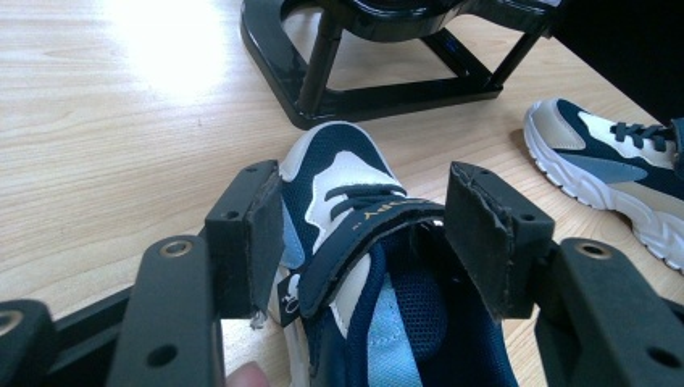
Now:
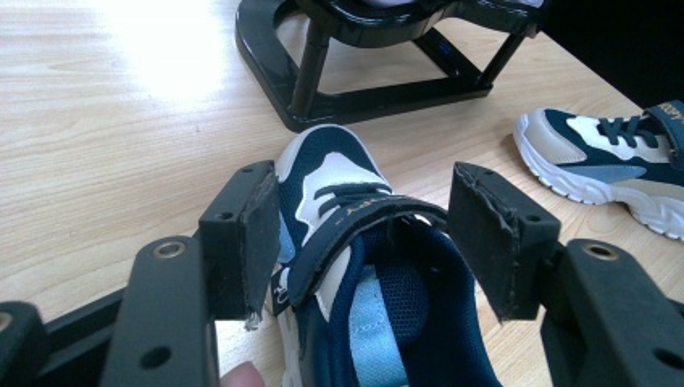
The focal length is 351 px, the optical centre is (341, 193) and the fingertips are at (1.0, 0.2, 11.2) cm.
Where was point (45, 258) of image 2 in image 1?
[34, 257]
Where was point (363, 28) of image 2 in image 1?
[379, 20]
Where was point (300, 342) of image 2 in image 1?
[311, 357]
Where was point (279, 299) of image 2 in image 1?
[288, 308]
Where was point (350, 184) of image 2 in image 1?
[363, 185]
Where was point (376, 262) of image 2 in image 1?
[391, 269]
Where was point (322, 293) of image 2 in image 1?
[338, 305]
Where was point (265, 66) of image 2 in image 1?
[271, 60]
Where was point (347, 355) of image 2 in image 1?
[365, 375]
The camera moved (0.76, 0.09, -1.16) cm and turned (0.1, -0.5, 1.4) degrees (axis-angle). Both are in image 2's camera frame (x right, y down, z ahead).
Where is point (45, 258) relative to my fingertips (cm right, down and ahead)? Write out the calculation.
Same point in image 1: (34, 257)
Lens distortion: small
Corrected for the turn = (34, 257) rotated by (-0.1, 0.5, -1.4) degrees = (41, 265)
Disparity in y = 265 - 258 = 7 px, too small to triangulate
Depth by eye ≈ 18.3 cm
Right of the camera ≈ -15.6 cm
Down from the camera ≈ 3.4 cm
Offset = (right, down, depth) - fingertips = (-15.6, 3.4, 18.3) - (1.0, 0.2, 11.2) = (-16.6, 3.2, 7.1) cm
Would closing now pinch that exact spot? no
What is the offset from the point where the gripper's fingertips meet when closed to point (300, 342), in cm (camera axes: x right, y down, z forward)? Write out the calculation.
Same point in image 1: (311, 357)
Lens distortion: small
Corrected for the turn = (311, 357) rotated by (-0.1, 0.5, -1.4) degrees = (318, 358)
Disparity in x = 318 - 300 = 18 px
Pixels from centre = 318 - 341 = -23 px
Depth = (focal length · move right - pixels from centre · move ahead) / disparity = (351 · 0.76 - (-23) · (-1.16)) / 18 = (266.76 - 26.68) / 18 = 240.08 / 18 = 13.3 cm
Right of the camera = (x - centre x) · depth / focal length = (300 - 341) · 13.3 / 351 = -1.6 cm
Down from the camera = (y - centre y) · depth / focal length = (342 - 193) · 13.3 / 351 = 5.6 cm
Offset = (right, down, depth) - fingertips = (-1.6, 5.6, 13.3) - (1.0, 0.2, 11.2) = (-2.6, 5.4, 2.1) cm
Would closing now pinch that exact spot? no
